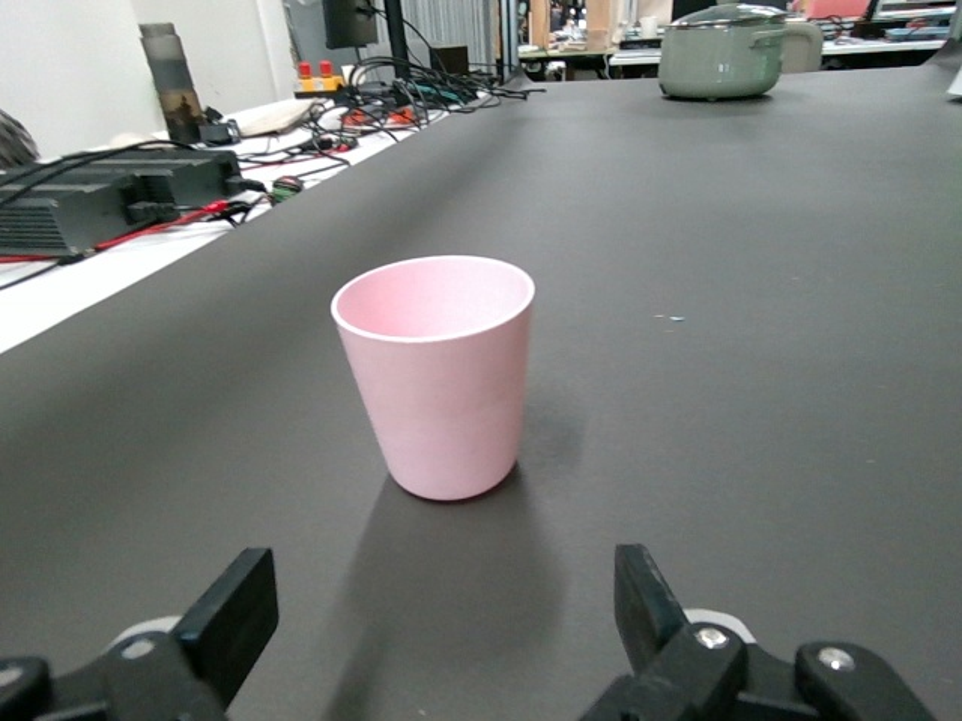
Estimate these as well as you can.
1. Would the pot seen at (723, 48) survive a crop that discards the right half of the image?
no
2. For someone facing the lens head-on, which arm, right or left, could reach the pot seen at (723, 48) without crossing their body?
left
